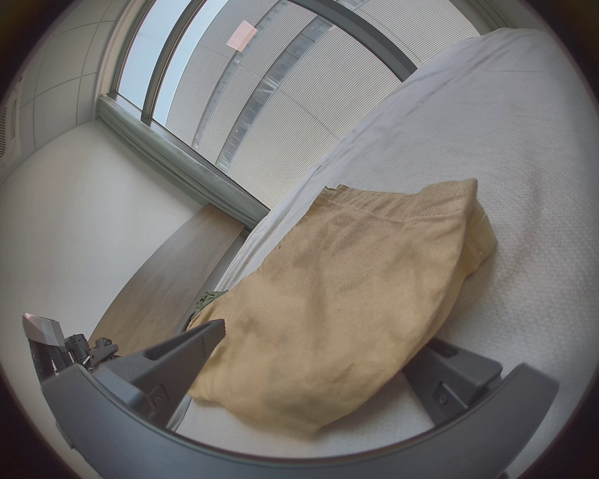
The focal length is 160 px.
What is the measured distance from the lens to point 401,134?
0.191m

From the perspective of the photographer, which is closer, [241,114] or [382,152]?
[382,152]

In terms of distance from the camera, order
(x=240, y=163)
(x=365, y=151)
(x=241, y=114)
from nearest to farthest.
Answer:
1. (x=365, y=151)
2. (x=241, y=114)
3. (x=240, y=163)

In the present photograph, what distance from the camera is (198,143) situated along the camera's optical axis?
114.1 centimetres

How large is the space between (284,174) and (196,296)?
1.031 meters

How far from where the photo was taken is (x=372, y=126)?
363 millimetres

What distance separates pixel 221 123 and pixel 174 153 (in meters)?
0.448

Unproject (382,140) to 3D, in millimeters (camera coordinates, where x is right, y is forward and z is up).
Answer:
(149, 241, 178)

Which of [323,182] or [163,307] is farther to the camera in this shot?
[163,307]

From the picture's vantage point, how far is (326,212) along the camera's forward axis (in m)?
0.209

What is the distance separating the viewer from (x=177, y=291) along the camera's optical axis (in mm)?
802

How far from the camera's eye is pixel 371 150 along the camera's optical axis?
9.97 inches

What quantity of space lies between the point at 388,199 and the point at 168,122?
190.1 cm

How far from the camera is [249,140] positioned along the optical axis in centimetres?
105.7

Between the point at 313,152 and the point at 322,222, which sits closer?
the point at 322,222

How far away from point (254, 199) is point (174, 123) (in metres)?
1.065

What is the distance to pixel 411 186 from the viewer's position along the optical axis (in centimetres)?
11.7

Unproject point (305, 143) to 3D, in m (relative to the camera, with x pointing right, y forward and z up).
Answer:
(0.047, 0.988, 0.646)

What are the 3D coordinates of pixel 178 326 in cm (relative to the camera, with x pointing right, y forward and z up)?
(-67.0, 70.7, -48.1)

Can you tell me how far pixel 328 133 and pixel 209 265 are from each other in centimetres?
117.7

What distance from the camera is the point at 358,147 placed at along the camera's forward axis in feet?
1.088

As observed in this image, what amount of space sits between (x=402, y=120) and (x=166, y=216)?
1.475 m

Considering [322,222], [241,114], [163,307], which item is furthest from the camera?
[241,114]
